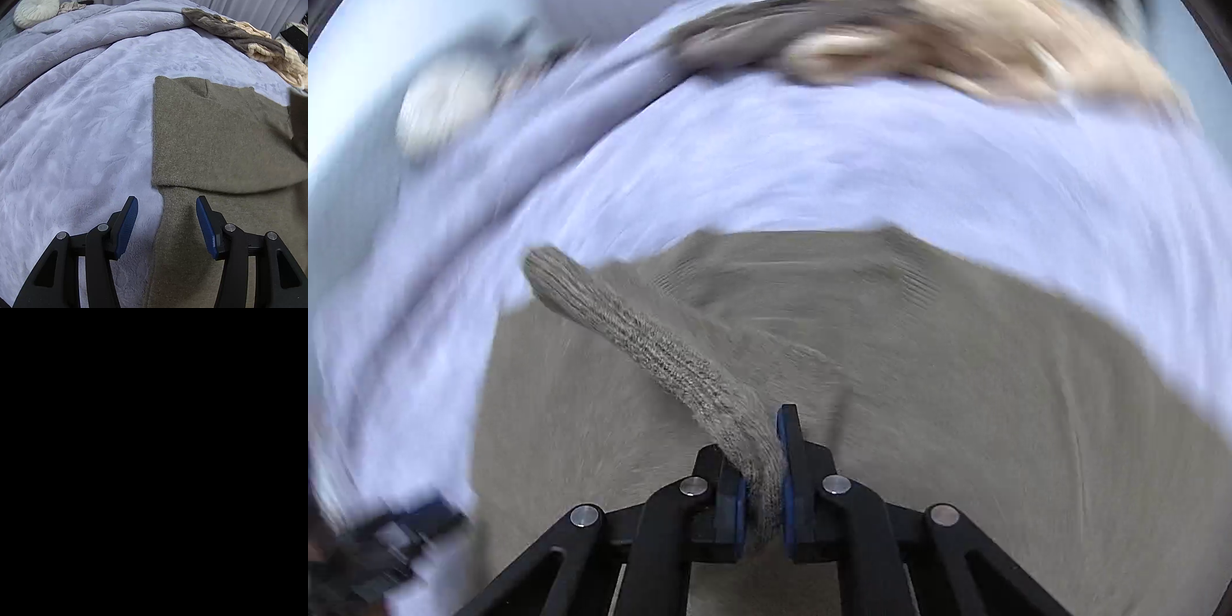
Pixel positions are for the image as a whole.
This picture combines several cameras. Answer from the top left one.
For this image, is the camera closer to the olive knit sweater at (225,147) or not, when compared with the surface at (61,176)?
No
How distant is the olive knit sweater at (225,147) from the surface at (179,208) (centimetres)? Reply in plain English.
The vector from the surface at (179,208) to the olive knit sweater at (225,147) has a length of 10.0 cm.
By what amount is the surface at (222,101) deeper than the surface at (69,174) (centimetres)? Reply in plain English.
The surface at (222,101) is farther from the camera than the surface at (69,174) by 6.0 cm.
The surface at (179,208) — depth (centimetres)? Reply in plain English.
The distance between the lens and the surface at (179,208) is 13.8 cm.
